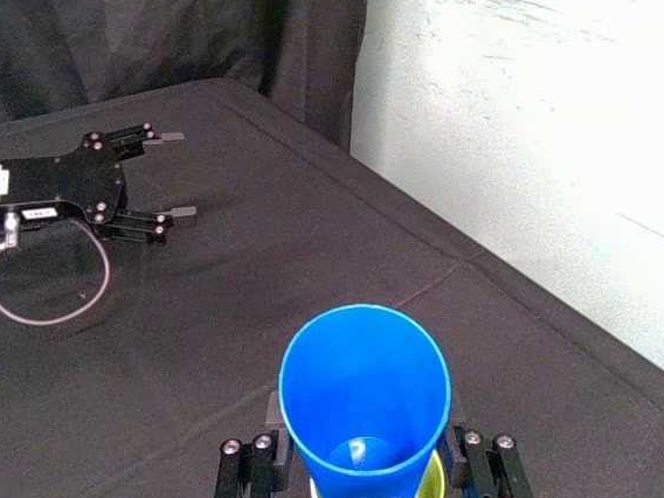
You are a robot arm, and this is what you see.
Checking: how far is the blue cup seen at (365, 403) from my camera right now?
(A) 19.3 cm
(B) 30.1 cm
A
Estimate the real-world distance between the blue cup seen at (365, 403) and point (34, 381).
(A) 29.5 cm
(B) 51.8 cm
A
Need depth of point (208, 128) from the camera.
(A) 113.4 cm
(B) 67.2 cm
B
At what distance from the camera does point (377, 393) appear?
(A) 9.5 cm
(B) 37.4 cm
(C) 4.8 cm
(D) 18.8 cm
D
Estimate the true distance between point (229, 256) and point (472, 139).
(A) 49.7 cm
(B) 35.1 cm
A
